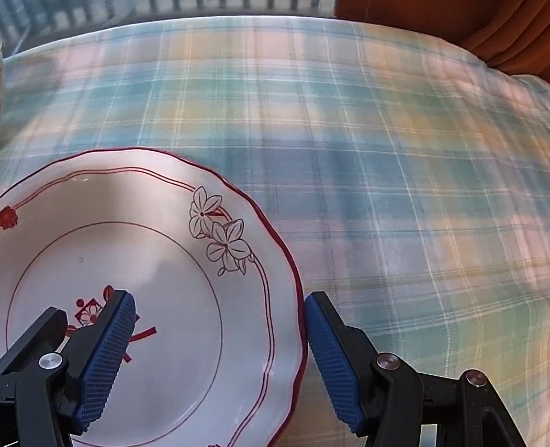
How far away does pixel [48, 136] sit from the point where this was shot?
Answer:
18.7 cm.
distance from pixel [110, 163] to pixel [325, 324]?
Answer:
12.0 cm.
dist pixel [48, 136] to pixel [441, 115]?
Answer:
31.4 cm.
Tell me the distance from the camera to pixel [325, 324].
Answer:
9.9 cm.
Who's farther from the camera here, pixel [110, 163] or pixel [338, 230]?
Answer:
Pixel [338, 230].
Between pixel [316, 253] and pixel [368, 65], which is at greater depth?
Answer:
Pixel [368, 65].
need distance pixel [338, 230] to pixel [316, 253]
Answer:
1.9 cm.
